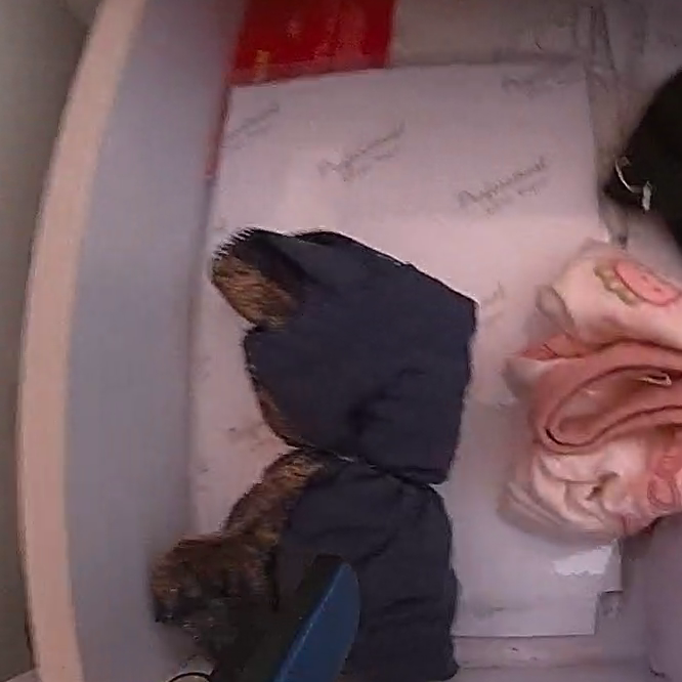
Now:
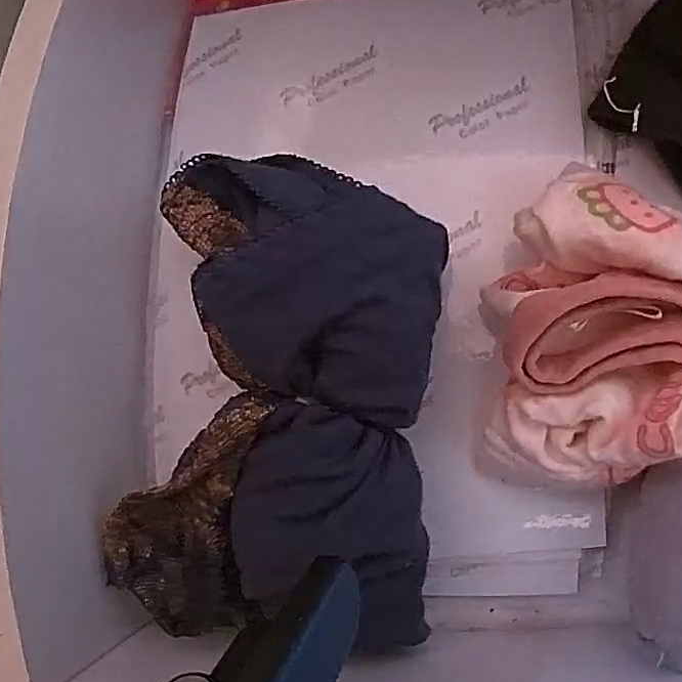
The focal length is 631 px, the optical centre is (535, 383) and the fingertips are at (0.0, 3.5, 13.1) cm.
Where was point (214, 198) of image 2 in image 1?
[261, 270]
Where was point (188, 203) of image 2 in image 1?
[237, 273]
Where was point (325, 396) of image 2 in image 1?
[367, 456]
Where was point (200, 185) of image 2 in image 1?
[248, 258]
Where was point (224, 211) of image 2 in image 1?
[271, 282]
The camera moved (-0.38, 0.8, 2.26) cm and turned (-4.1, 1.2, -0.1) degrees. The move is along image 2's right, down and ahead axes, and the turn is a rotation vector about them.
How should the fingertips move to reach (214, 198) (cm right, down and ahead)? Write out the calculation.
Same point in image 1: (261, 270)
Lens distortion: too large to triangulate
Depth: about 15.5 cm
Right of the camera: about -9.0 cm
Down from the camera: about -5.2 cm
From the fingertips = (right, down, depth) - fingertips = (-9.0, -5.2, 15.5) - (0.0, 3.5, 13.1) = (-9.0, -8.7, 2.4) cm
Would closing now pinch that exact spot? no
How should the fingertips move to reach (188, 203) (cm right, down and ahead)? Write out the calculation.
Same point in image 1: (237, 273)
Lens distortion: too large to triangulate
Depth: about 15.6 cm
Right of the camera: about -9.9 cm
Down from the camera: about -5.2 cm
From the fingertips = (right, down, depth) - fingertips = (-9.9, -5.2, 15.6) - (0.0, 3.5, 13.1) = (-9.9, -8.7, 2.5) cm
Would closing now pinch that exact spot? no
